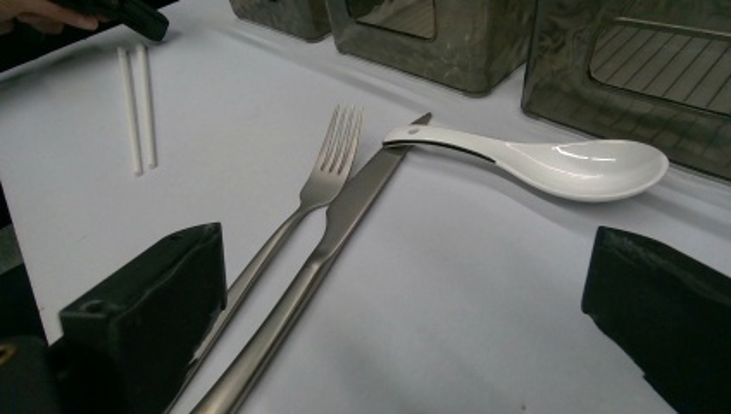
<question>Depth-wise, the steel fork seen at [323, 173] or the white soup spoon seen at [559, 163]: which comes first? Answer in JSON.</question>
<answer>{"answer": "white soup spoon"}</answer>
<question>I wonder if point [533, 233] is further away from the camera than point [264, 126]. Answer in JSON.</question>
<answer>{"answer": false}</answer>
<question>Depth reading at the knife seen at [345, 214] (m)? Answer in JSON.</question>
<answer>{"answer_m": 0.191}</answer>
